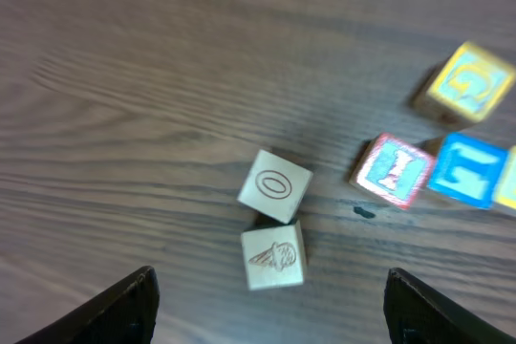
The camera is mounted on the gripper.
Prompt: To turn away from the pale block located at (466, 89), should the wrist camera pan right or left?
A. left
B. right
Response: A

Prompt: If you rotated this photo by 180 degrees, would the red-bordered block located at (392, 172) be the higher of the two, compared with the pale block located at (466, 89)?
A. yes
B. no
Response: A

